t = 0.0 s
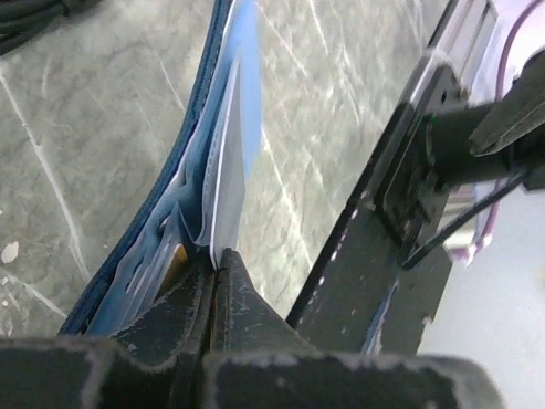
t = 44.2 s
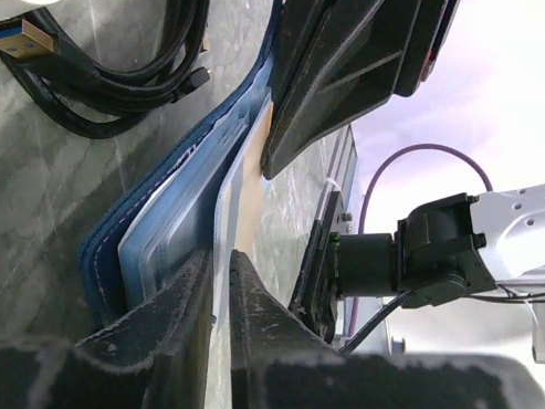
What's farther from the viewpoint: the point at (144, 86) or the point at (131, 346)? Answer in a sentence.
I'd go with the point at (144, 86).
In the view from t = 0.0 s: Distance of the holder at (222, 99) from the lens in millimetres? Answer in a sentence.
The depth is 119 millimeters.
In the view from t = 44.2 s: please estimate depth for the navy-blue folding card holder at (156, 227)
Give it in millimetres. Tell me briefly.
Around 126 millimeters.
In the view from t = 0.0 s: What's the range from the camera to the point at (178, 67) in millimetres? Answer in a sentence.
I'd estimate 238 millimeters.
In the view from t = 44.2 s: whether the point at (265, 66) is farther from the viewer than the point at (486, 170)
nope
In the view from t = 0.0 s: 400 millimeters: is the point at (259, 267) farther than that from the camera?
nope
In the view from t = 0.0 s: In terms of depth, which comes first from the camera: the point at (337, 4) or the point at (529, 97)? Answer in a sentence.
The closer one is the point at (529, 97).
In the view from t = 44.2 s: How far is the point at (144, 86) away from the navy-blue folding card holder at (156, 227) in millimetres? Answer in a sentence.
I'd say 90 millimeters.
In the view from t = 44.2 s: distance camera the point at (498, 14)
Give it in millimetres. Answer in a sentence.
Its depth is about 589 millimeters.
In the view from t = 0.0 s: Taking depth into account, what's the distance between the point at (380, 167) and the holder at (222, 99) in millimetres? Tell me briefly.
Best guess: 257 millimeters.
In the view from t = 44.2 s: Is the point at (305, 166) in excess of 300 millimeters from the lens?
yep
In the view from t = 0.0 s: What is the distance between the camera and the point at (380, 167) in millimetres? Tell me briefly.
359 millimeters.
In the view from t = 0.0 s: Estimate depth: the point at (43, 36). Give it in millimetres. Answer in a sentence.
The point at (43, 36) sits about 189 millimeters away.
